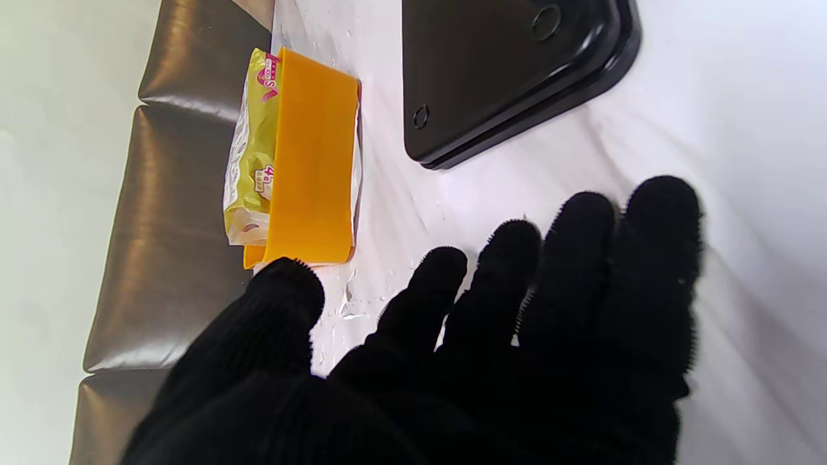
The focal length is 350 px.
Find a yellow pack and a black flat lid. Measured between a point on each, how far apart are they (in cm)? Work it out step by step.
Yellow pack: at (248, 154), depth ≈ 25.0 cm
Black flat lid: at (511, 65), depth ≈ 13.1 cm
Gap across the image ≈ 15.3 cm
Depth gap = 25.0 - 13.1 = 11.9 cm
Distance = √(gap across the image² + depth gap²) = √(15.3² + 11.9²) = 19.4 cm
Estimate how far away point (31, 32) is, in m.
0.456
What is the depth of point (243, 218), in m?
0.251
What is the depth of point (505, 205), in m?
0.154
